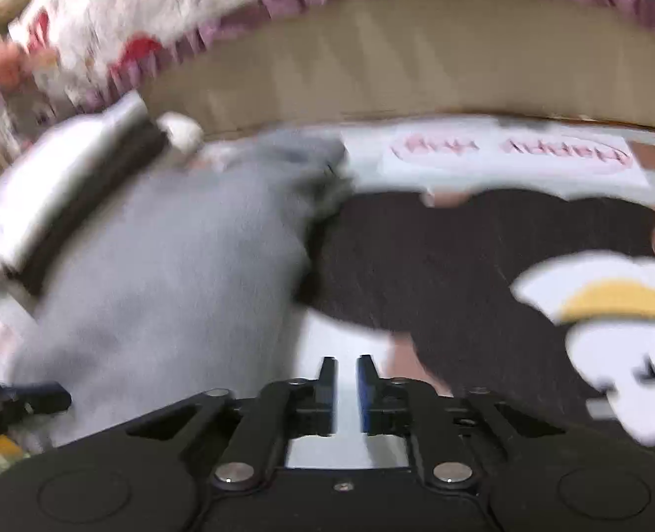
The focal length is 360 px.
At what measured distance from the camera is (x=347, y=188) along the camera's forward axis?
371 mm

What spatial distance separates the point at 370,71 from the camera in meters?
0.456

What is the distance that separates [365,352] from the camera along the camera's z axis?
239 mm

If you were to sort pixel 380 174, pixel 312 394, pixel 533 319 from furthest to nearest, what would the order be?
pixel 380 174
pixel 533 319
pixel 312 394

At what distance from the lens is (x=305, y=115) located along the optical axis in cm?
54.7

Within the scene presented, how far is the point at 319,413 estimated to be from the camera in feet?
0.304

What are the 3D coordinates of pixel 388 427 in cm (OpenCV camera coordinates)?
(1.6, 4.4, 9.2)

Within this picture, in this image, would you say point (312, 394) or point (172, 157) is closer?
point (312, 394)

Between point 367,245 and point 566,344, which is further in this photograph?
point 367,245

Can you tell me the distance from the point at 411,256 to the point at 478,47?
0.303 meters

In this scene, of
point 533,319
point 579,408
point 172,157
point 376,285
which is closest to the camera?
point 579,408

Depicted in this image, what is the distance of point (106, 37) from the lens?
1.704 feet

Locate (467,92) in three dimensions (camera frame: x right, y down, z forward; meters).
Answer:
(0.182, -0.231, 0.424)

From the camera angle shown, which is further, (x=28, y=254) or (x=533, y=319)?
(x=28, y=254)

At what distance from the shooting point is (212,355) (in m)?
0.212

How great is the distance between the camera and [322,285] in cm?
29.1

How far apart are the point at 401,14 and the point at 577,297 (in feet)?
1.263

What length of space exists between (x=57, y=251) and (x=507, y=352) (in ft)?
1.777

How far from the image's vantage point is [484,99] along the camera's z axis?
1.373 ft

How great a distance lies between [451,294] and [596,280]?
111 mm

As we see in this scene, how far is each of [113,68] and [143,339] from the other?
64.6cm

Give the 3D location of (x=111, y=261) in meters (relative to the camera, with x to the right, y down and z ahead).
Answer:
(-0.195, -0.006, 0.292)

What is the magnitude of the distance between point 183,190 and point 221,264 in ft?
0.416
